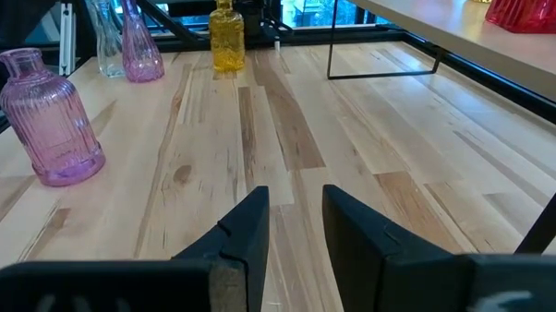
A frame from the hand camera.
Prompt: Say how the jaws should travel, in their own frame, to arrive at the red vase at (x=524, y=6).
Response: right: 7 inches, up: 3 inches, forward: 6 inches

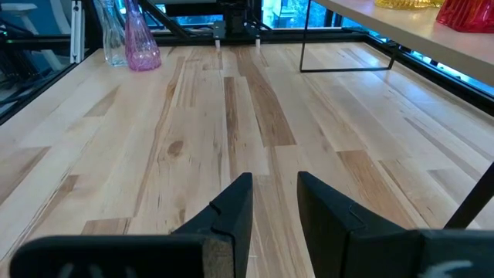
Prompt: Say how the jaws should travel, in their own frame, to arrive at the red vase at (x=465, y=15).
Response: right: 7 inches, up: 3 inches, forward: 6 inches

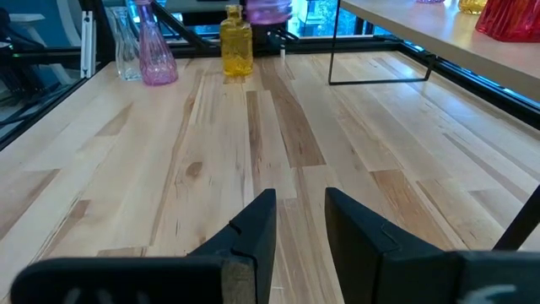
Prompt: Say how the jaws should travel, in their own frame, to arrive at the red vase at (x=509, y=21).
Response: right: 7 inches, up: 3 inches, forward: 5 inches

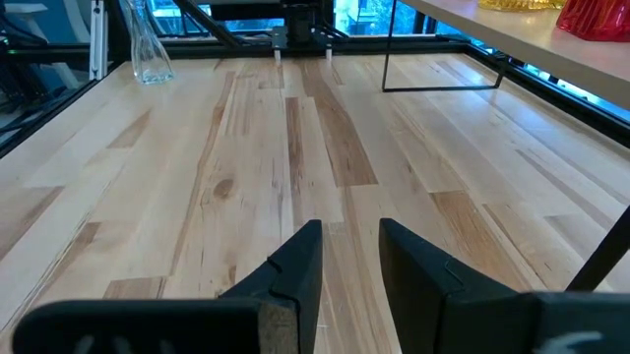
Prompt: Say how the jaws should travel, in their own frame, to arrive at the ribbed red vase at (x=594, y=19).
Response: right: 7 inches, up: 3 inches, forward: 5 inches

